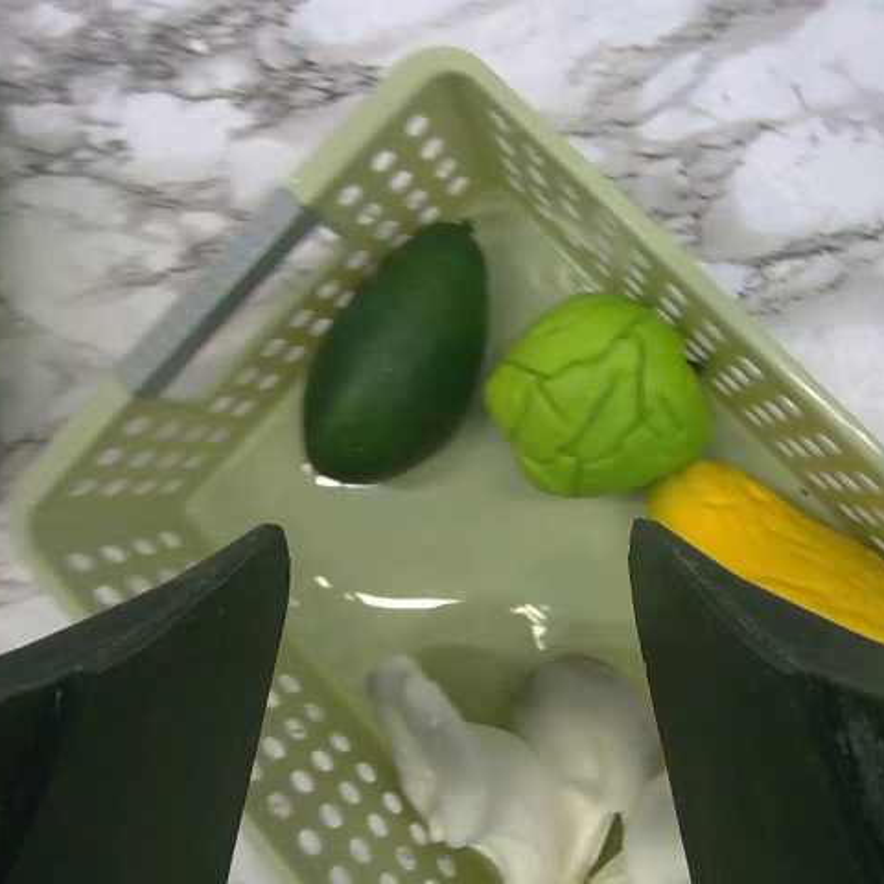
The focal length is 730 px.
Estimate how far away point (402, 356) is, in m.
0.236
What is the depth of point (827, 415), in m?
0.184
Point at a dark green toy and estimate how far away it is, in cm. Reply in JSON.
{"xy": [398, 350], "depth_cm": 23.6}
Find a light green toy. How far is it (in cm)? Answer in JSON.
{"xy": [599, 395], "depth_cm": 21.1}
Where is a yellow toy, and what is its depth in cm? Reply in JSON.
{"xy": [813, 562], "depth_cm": 22.3}
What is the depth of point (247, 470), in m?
0.300
